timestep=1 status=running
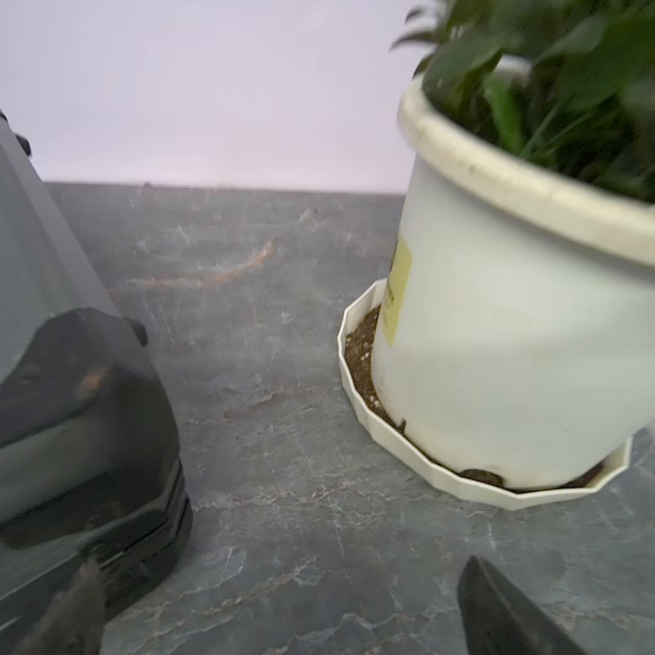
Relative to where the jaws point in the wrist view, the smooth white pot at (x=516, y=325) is 3.0 cm up.
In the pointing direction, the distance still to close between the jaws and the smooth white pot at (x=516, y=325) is 7.4 cm.
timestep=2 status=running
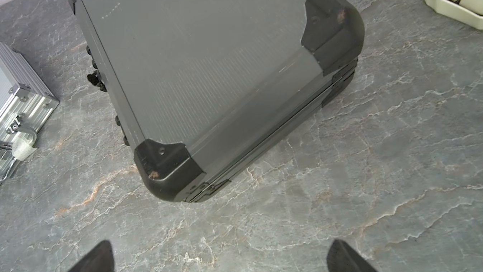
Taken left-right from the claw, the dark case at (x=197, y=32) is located 2.2 cm to the left.
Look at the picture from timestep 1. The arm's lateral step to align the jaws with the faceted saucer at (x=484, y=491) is 9.4 cm to the right.
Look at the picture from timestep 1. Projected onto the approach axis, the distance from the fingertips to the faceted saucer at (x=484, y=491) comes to 8.3 cm.
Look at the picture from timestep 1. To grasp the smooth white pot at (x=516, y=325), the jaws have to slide right.
